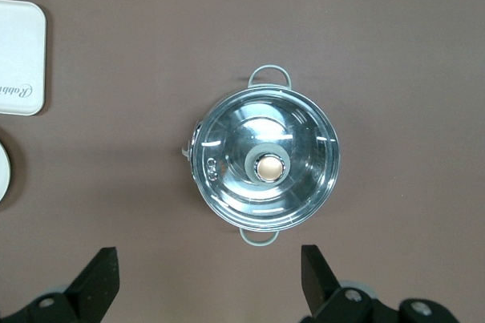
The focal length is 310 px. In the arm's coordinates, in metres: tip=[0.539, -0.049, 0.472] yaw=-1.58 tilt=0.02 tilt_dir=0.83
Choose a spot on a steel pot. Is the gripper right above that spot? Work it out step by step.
Steel pot: pixel (261, 153)
Spot straight below the gripper: (226, 146)
Error right in the picture ~ 0.055 m
Error up in the picture ~ 0.006 m (measured in the arm's xy plane; from this camera angle, the point appears below the landing spot)
Picture right, in the arm's axes = (cos(yaw), sin(yaw)) = (cos(-1.58), sin(-1.58)) = (-0.009, -1.000)
Picture up, in the arm's axes = (-sin(yaw), cos(yaw)) = (1.000, -0.009)
Move = error right * picture right + error up * picture up = 0.055 * (-0.009, -1.000) + 0.006 * (1.000, -0.009) = (0.006, -0.055) m
Goal = tip + move = (0.539, -0.049) + (0.006, -0.055) = (0.545, -0.104) m
Length of the move = sqrt(0.006**2 + (-0.055)**2) = 0.055 m
Lined up (within 0.02 m)? 0.055 >= 0.02, so no
